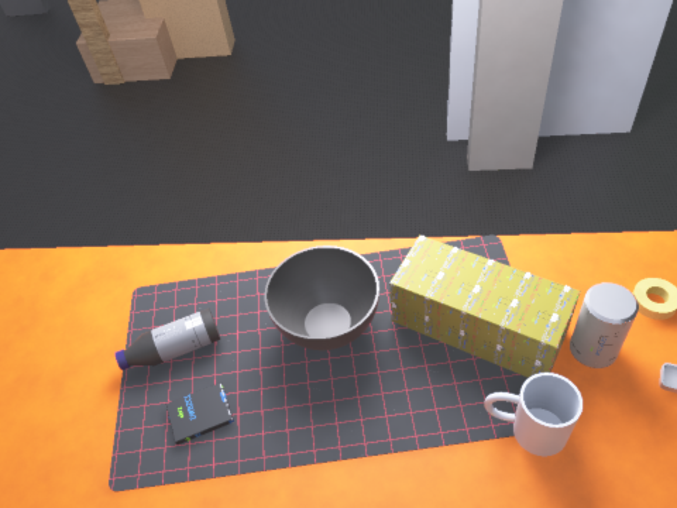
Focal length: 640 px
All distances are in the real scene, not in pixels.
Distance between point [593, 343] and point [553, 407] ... 0.10 m
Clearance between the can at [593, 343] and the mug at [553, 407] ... 0.09 m
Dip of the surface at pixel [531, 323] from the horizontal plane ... 0 degrees
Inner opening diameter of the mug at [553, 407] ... 0.07 m
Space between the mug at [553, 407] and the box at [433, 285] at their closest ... 0.03 m
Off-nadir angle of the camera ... 40 degrees
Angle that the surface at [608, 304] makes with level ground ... 0 degrees
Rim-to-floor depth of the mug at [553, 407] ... 0.09 m
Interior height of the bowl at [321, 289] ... 0.09 m
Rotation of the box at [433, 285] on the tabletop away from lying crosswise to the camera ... 30 degrees
